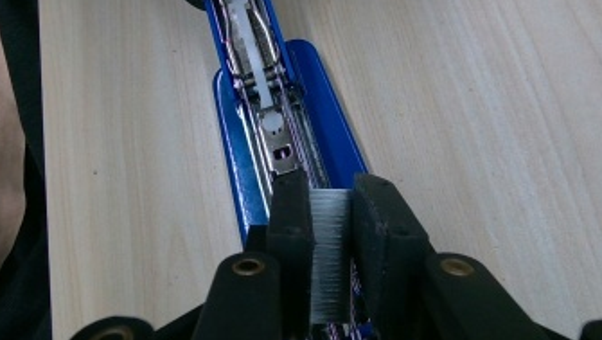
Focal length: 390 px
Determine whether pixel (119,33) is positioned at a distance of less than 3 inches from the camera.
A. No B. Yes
A

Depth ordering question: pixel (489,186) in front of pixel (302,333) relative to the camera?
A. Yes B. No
B

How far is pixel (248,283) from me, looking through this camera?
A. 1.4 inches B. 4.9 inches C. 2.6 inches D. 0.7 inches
C

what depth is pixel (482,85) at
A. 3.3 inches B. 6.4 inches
B

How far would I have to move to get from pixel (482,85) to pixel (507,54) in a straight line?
0.7 inches.

